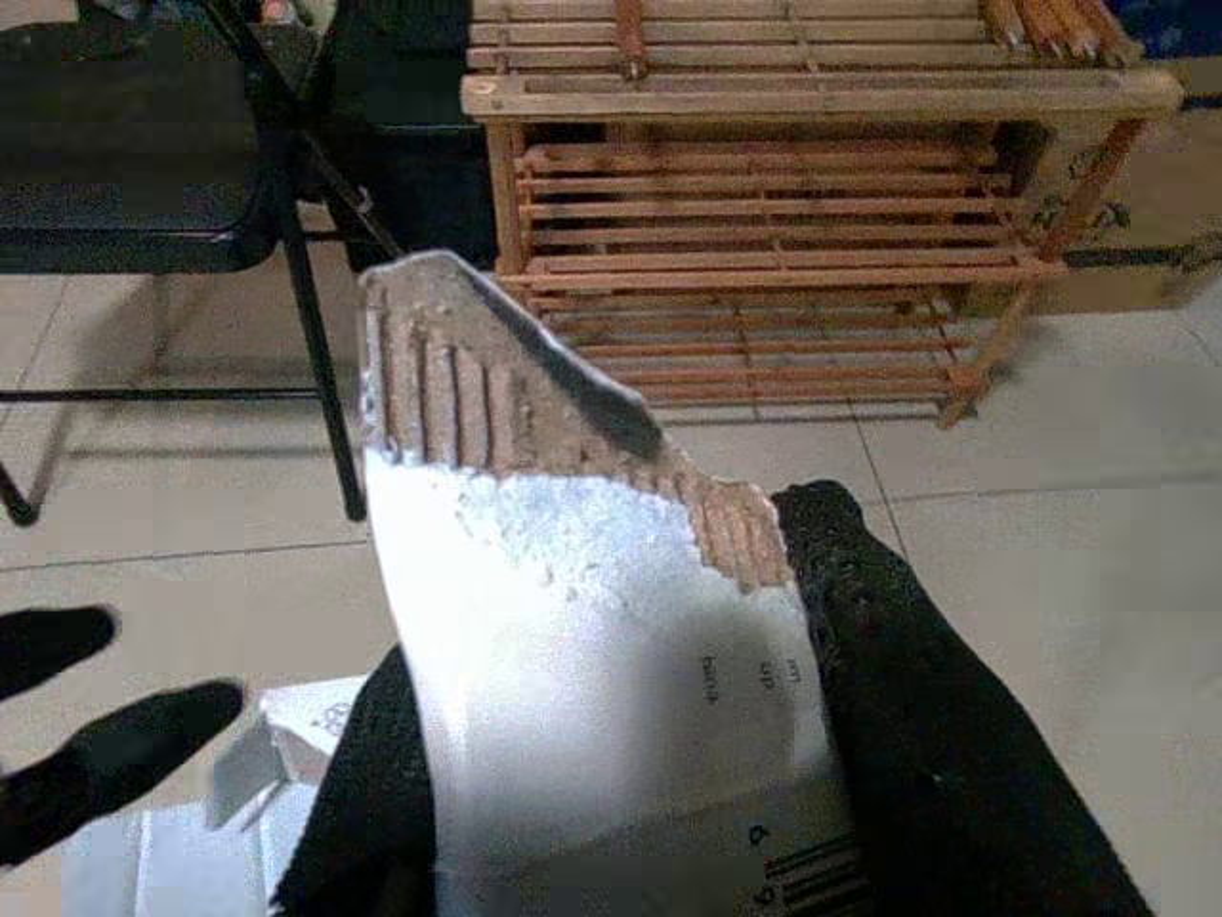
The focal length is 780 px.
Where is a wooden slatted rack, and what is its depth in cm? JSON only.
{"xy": [757, 199], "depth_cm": 84.2}
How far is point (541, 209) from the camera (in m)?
0.815
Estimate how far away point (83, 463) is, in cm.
93.5
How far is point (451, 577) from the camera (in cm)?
6.0
